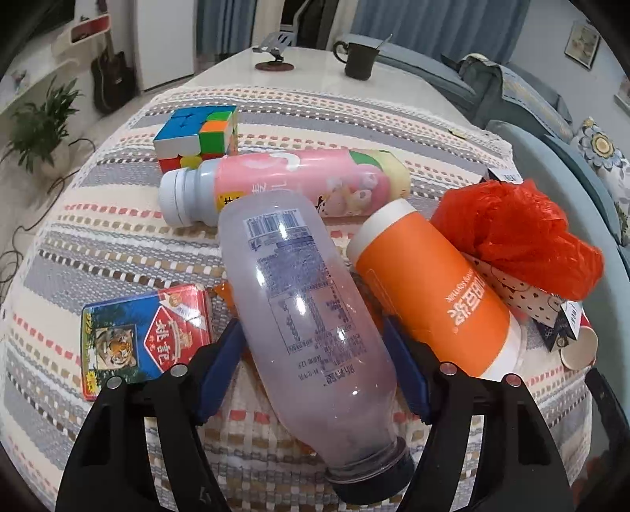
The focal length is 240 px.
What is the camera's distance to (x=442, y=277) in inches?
4.11

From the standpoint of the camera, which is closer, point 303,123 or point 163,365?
point 163,365

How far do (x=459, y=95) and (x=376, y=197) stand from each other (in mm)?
1231

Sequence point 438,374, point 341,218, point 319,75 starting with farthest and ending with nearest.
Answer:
point 319,75 > point 341,218 > point 438,374

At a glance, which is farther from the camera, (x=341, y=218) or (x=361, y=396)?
(x=341, y=218)

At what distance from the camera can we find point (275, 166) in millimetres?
135

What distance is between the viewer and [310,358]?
0.093 meters

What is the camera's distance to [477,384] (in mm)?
65

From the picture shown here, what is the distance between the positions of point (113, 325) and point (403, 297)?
0.502ft

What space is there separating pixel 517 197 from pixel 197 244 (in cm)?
19.7

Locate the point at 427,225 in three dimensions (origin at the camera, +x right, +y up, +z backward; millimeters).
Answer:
(60, 19, -120)

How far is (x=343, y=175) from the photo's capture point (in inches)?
5.65

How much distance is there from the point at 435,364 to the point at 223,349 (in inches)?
3.26

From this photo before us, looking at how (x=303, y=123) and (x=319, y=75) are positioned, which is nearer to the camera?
(x=303, y=123)

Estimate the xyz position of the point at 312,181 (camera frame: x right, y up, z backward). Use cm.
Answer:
(-0.2, 4.7, -14.0)

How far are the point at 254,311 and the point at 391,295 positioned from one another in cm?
6.5

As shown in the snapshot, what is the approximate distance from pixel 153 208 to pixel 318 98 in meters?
0.295

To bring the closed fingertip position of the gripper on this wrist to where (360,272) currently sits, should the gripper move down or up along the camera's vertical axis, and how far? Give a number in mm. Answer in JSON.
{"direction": "up", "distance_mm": 29}

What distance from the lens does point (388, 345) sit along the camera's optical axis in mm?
104

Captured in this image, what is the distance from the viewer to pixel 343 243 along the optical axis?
171 mm

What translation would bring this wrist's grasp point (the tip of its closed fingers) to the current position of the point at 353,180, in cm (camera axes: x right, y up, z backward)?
(2.4, 8.5, -1.5)

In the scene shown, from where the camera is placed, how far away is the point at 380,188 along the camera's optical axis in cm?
15.1

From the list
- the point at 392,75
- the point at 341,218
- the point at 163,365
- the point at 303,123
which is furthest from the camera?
the point at 392,75

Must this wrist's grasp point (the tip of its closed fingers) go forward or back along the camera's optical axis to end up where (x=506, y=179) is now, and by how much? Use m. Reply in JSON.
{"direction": "forward", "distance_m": 0.023}

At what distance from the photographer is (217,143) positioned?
0.466ft

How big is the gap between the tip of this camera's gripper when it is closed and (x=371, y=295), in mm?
38

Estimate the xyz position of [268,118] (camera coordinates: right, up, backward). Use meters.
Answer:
(-0.057, 0.174, -0.256)
